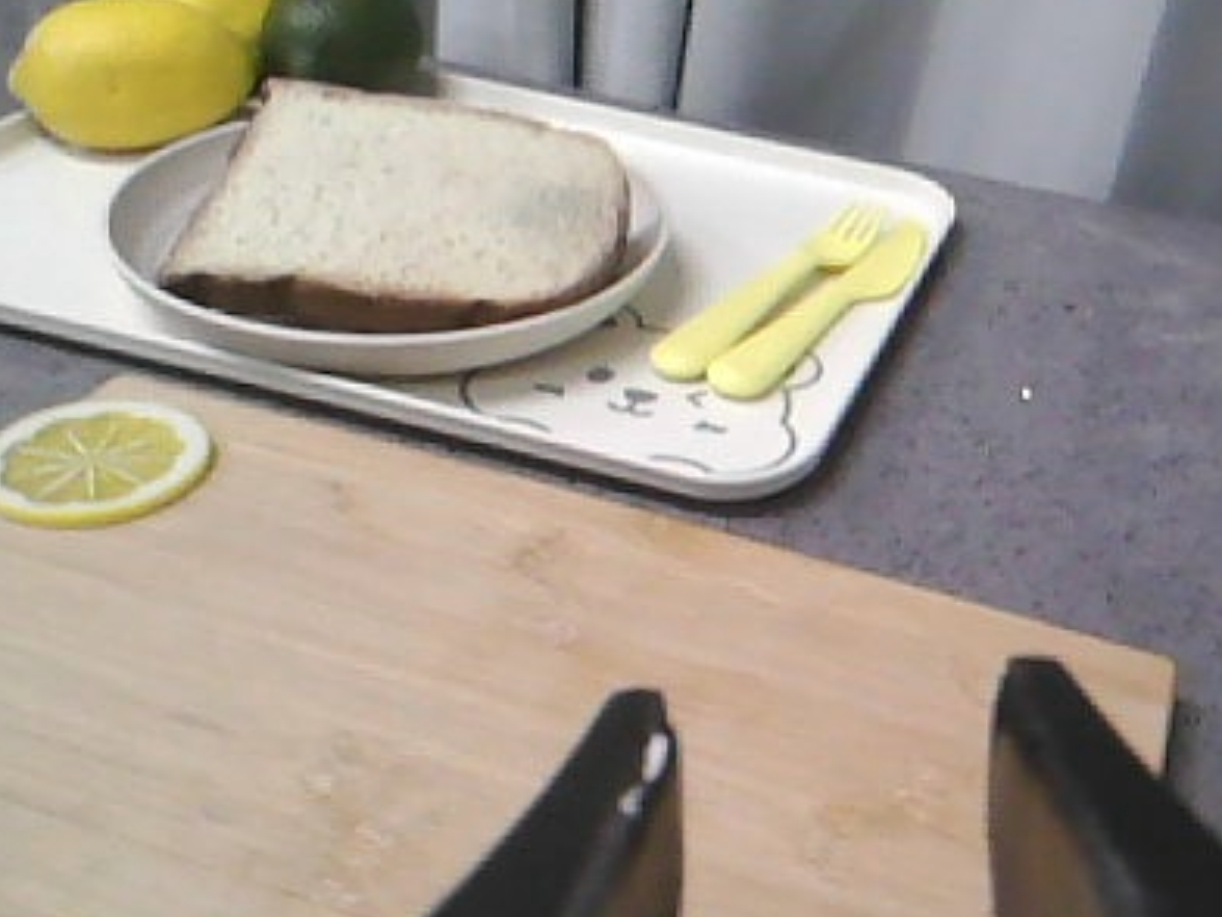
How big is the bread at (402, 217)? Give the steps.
Physical size ~ 13.8 cm
Endpoints: (212, 191), (623, 248)
Size in pixels = sqrt((623 - 212)**2 + (248 - 191)**2) = 415 px
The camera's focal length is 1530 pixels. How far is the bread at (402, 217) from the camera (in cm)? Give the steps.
Distance from the camera = focal length * physical size / size in pixels = 1530 * 13.8 / 415 = 50.9 cm
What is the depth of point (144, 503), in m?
0.414
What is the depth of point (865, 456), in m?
0.507
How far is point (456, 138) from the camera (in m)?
0.549
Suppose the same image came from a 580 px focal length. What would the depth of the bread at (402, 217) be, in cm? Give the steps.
Distance from the camera = focal length * physical size / size in pixels = 580 * 13.8 / 415 = 19.3 cm
